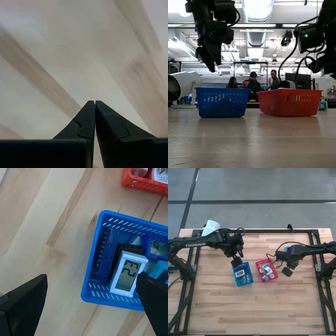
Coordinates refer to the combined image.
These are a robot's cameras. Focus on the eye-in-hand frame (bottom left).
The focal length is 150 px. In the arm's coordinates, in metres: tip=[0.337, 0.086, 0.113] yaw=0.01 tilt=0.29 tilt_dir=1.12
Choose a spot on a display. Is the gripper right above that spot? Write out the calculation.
Display: pixel (129, 273)
Where the gripper would land: (75, 258)
Gap right in the picture ≈ 0.072 m
Gap up in the picture ≈ -0.018 m
Picture right, in the arm's axes = (cos(yaw), sin(yaw)) = (cos(0.01), sin(0.01)) = (1.000, 0.010)
Picture up, in the arm's axes = (-sin(yaw), cos(yaw)) = (-0.010, 1.000)
Move = gap right × picture right + gap up × picture up = 0.072 × (1.000, 0.010) + (-0.018) × (-0.010, 1.000) = (0.072, -0.017) m
Target = tip + move = (0.337, 0.086) + (0.072, -0.017) = (0.409, 0.069) m
Distance to move = √(0.072² + (-0.017)²) = 0.074 m
Lined up (within 0.02 m)? 0.074 ≥ 0.02, so no
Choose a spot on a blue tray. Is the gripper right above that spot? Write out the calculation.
Blue tray: pixel (110, 295)
Where the gripper would land: (75, 258)
Gap right in the picture ≈ 0.045 m
Gap up in the picture ≈ -0.048 m
Picture right, in the arm's axes = (cos(yaw), sin(yaw)) = (cos(0.01), sin(0.01)) = (1.000, 0.010)
Picture up, in the arm's axes = (-sin(yaw), cos(yaw)) = (-0.010, 1.000)
Move = gap right × picture right + gap up × picture up = 0.045 × (1.000, 0.010) + (-0.048) × (-0.010, 1.000) = (0.045, -0.048) m
Target = tip + move = (0.337, 0.086) + (0.045, -0.048) = (0.382, 0.038) m
Distance to move = √(0.045² + (-0.048)²) = 0.066 m
Lined up (within 0.02 m)? 0.066 ≥ 0.02, so no
